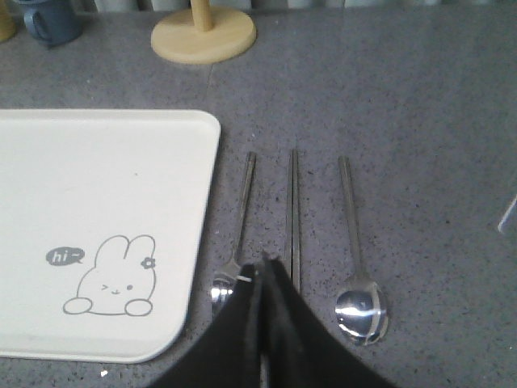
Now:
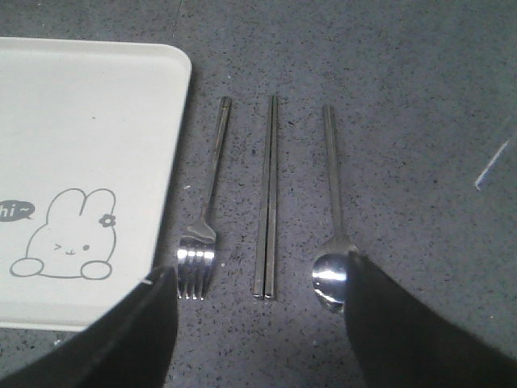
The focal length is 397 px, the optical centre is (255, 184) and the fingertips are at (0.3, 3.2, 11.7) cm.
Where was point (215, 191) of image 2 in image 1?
[243, 235]
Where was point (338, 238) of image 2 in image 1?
[359, 275]
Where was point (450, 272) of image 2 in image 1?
[467, 305]
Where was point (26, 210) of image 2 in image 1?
[77, 255]
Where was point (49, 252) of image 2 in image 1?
[97, 292]
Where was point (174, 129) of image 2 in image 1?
[206, 182]
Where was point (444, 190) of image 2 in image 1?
[457, 229]
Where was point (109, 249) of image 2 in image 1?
[150, 288]
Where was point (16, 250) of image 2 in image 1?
[68, 290]
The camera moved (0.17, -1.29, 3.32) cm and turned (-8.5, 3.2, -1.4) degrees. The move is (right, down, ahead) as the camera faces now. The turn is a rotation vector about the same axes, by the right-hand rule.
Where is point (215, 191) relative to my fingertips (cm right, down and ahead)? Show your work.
Match in image 1: (243, 235)
Lens distortion: small
Corrected for the turn = (243, 235) rotated by (8.5, -3.2, 1.4) degrees = (220, 175)
Shift in y = 175 - 191 = -16 px
Pixels from centre = 175 - 184 = -9 px
Depth = (focal length × move down - pixels from centre × move ahead) / shift = (397 × (-1.29) - (-9) × 3.32) / (-16) = (-512.13 - (-29.88)) / (-16) = -482.25 / (-16) = 30.1 cm
Right of the camera = (x - centre x) × depth / focal length = (215 - 255) × 30.1 / 397 = -3.0 cm
Down from the camera = (y - centre y) × depth / focal length = (191 - 184) × 30.1 / 397 = 0.5 cm
From the fingertips = (right, down, depth) - fingertips = (-3.0, 0.5, 30.1) - (0.3, 3.2, 11.7) = (-3.3, -2.7, 18.4) cm
Is that point where the fingertips would close? no
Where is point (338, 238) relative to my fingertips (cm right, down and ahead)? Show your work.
Match in image 1: (359, 275)
Lens distortion: small
Corrected for the turn = (359, 275) rotated by (8.5, -3.2, 1.4) degrees = (332, 216)
Shift in y = 216 - 238 = -22 px
Pixels from centre = 216 - 184 = 32 px
Depth = (focal length × move down - pixels from centre × move ahead) / shift = (397 × (-1.29) - 32 × 3.32) / (-22) = (-512.13 - 106.24) / (-22) = -618.37 / (-22) = 28.1 cm
Right of the camera = (x - centre x) × depth / focal length = (338 - 255) × 28.1 / 397 = 5.9 cm
Down from the camera = (y - centre y) × depth / focal length = (238 - 184) × 28.1 / 397 = 3.8 cm
From the fingertips = (right, down, depth) - fingertips = (5.9, 3.8, 28.1) - (0.3, 3.2, 11.7) = (5.6, 0.6, 16.4) cm
Is that point where the fingertips would close? no
